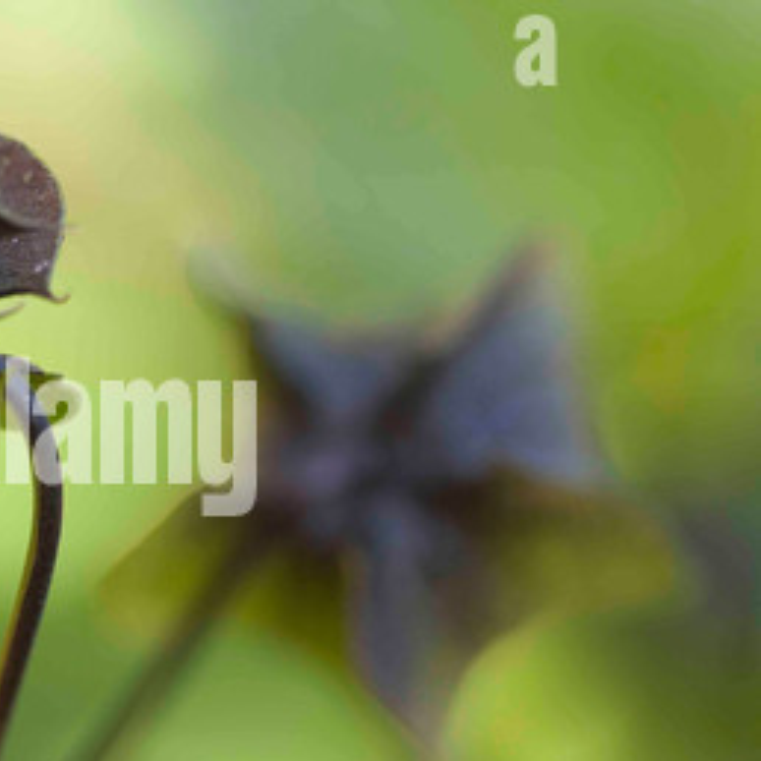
**From the camera, how far is the plant stem at (19, 632)? Reply in plain English.**
The depth is 12.5 cm.

**How far does the star-shaped pod in background at (408, 494) lie from the point of view of this shot? Reply in plain English.**
It's 17.1 cm away.

**What distance separates the surface at (258, 732) from the camera? Reply in plain English.**
About 21.9 cm.

**For the surface at (544, 579) and the surface at (16, 393), which is farther from the camera? Reply in plain English.**
The surface at (544, 579) is farther.

**Tell me how far into the scene the surface at (473, 373) sits, measured from the camera. Reply in plain English.**
It's roughly 17.2 cm from the lens.

**Can you measure the plant stem at (19, 632) to the star-shaped pod in background at (408, 494)? Reply in plain English.**
roughly 5.3 cm

